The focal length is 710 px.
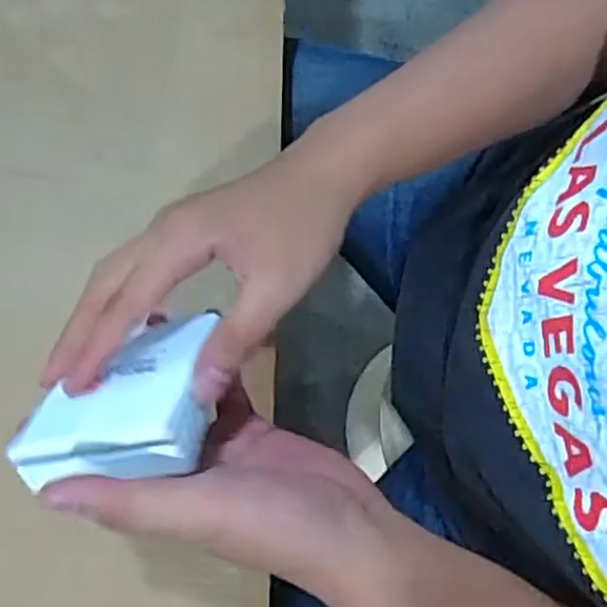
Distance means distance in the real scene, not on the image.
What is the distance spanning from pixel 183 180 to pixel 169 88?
7.6 cm

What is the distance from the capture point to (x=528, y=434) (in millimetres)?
341

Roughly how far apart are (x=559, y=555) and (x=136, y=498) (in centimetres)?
18.8

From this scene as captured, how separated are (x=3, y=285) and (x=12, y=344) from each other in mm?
50

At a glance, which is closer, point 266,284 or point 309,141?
point 266,284

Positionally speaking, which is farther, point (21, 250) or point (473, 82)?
point (21, 250)

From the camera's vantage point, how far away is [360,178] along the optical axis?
1.185 ft

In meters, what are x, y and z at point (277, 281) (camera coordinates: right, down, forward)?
(-0.013, -0.011, 0.335)

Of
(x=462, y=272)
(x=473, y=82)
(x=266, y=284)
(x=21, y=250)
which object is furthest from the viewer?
(x=21, y=250)

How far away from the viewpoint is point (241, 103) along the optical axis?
1.863 ft

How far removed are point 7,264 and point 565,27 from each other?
449mm

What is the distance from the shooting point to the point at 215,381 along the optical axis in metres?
0.320

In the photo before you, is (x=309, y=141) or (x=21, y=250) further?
(x=21, y=250)

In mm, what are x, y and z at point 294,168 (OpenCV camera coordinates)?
(-5, -69, 360)

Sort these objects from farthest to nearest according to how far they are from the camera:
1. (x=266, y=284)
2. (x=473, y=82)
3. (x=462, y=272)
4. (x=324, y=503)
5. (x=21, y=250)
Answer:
(x=21, y=250)
(x=462, y=272)
(x=473, y=82)
(x=266, y=284)
(x=324, y=503)

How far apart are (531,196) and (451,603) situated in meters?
0.189

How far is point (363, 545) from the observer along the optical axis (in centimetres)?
30.1

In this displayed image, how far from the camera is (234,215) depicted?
0.339 m

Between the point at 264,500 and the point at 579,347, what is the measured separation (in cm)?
14.2

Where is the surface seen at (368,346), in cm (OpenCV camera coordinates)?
(11.1, 7.3, 125.9)

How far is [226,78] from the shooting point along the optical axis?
0.573 metres

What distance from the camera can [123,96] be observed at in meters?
0.563

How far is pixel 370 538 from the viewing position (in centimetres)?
30.4
